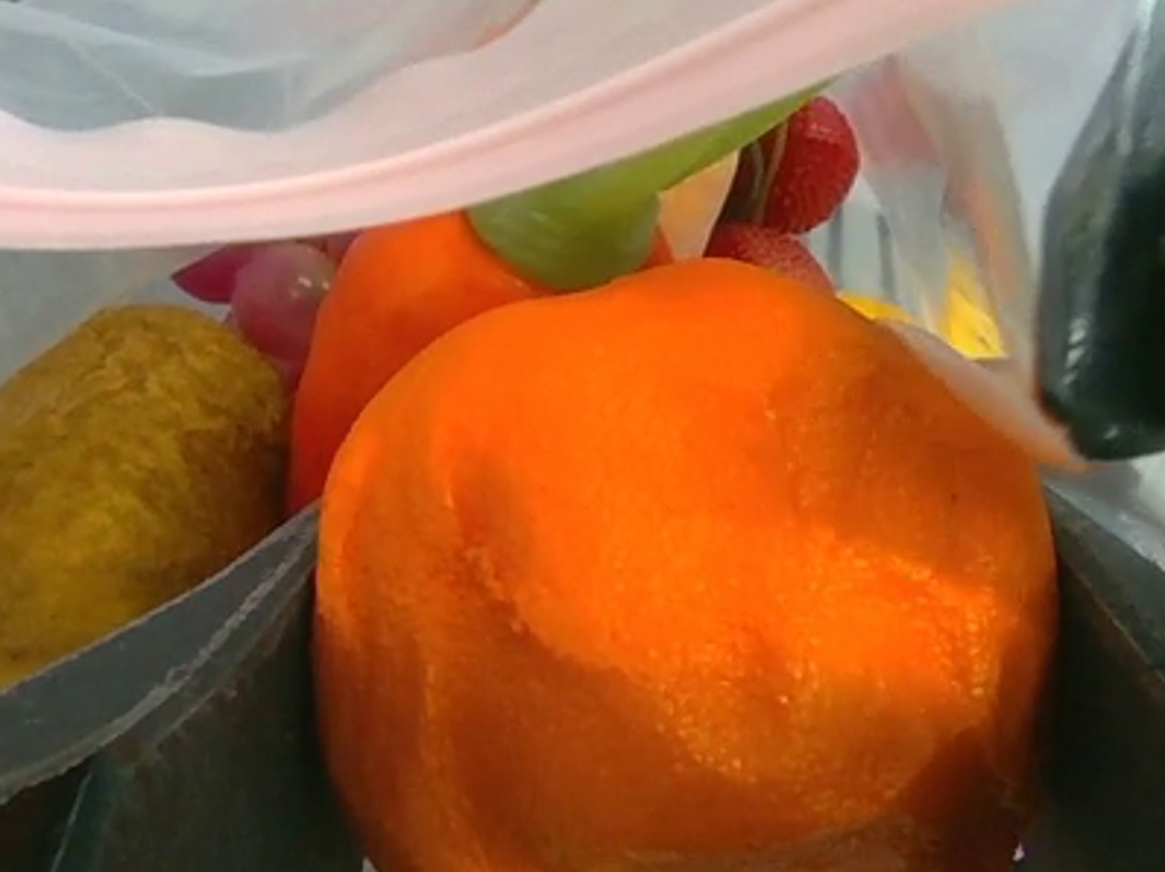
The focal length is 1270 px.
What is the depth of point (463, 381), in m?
0.105
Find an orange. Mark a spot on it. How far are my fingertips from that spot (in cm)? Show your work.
Where the fingertips would meet: pixel (696, 507), depth ≈ 14.9 cm
Orange: pixel (689, 563), depth ≈ 9.6 cm
Forward = object depth − fingertip depth = 9.6 − 14.9 = -5.3 cm
Right of the fingertips ≈ 0.0 cm
Down from the fingertips ≈ -0.2 cm
Total distance = √(forward² + right² + down²) = √((-5.3)² + 0.0² + (-0.2)²) = 5.3 cm
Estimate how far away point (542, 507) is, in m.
0.097
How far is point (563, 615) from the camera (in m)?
0.094
